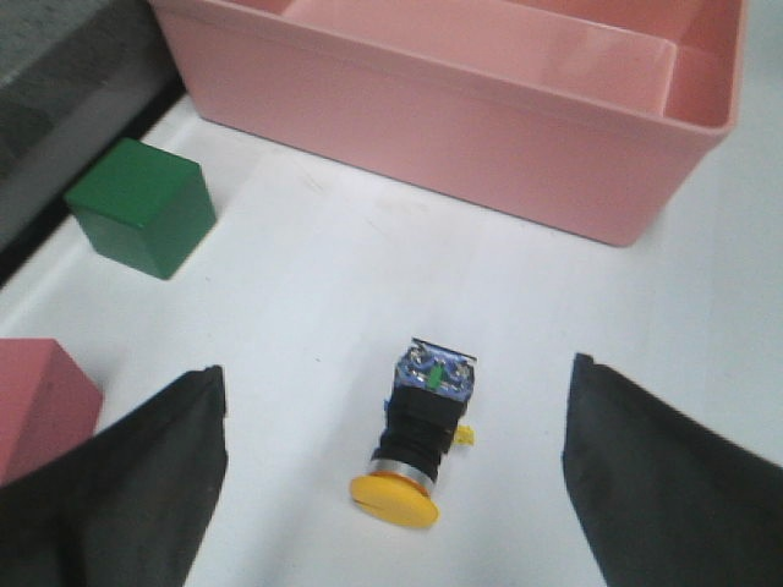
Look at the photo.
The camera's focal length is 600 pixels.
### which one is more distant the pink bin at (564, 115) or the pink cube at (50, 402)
The farther one is the pink bin.

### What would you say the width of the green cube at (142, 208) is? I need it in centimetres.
That'd be about 7.3 centimetres.

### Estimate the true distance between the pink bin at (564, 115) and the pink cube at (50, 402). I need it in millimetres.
Around 255 millimetres, point to point.

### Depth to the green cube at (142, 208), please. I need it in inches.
Around 11.7 inches.

